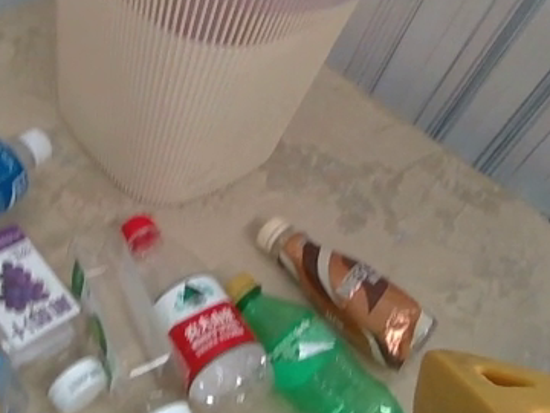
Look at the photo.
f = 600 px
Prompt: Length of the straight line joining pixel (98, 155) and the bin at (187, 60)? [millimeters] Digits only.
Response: 178

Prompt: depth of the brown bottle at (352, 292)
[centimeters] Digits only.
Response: 50.0

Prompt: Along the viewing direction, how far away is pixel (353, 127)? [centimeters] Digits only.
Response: 72.6

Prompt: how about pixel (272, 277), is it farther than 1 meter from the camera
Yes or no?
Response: No

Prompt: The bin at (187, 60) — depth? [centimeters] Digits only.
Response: 42.5

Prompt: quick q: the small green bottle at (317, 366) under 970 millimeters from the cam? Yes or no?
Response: Yes

